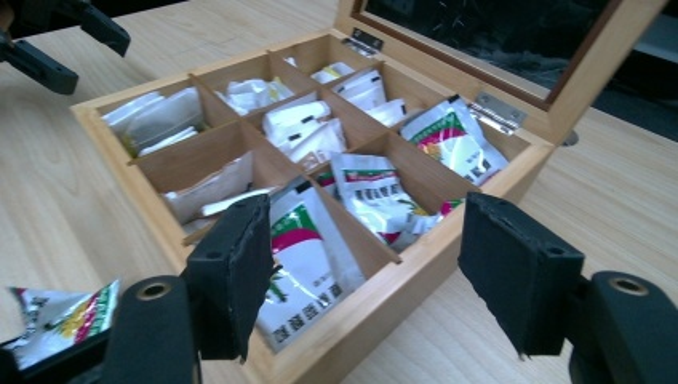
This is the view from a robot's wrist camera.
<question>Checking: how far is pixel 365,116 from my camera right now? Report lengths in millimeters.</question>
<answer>241</answer>
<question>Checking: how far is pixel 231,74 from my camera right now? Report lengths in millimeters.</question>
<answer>281</answer>
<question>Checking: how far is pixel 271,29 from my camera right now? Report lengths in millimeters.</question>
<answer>496</answer>
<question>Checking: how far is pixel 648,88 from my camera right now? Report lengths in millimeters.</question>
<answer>1710</answer>
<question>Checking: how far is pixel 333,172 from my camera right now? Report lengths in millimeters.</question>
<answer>185</answer>
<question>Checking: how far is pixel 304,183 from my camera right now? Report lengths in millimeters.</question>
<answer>189</answer>
